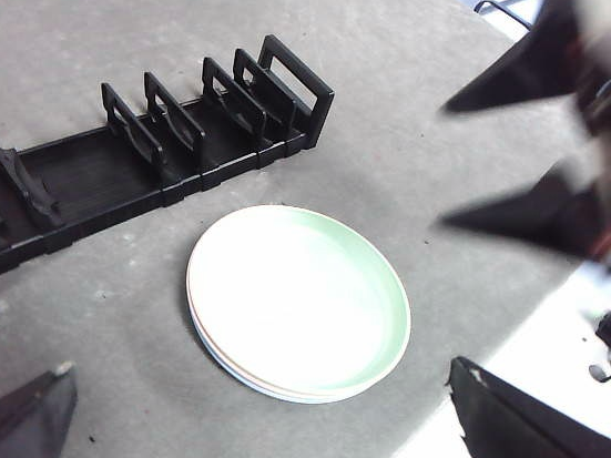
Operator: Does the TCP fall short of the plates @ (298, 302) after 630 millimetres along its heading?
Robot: No.
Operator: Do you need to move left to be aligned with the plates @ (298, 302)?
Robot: No.
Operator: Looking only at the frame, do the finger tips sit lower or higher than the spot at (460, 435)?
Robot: Higher.
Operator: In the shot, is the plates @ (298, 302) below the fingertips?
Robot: No.
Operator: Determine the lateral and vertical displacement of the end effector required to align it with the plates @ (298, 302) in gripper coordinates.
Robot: 31 millimetres to the right, then 139 millimetres down.
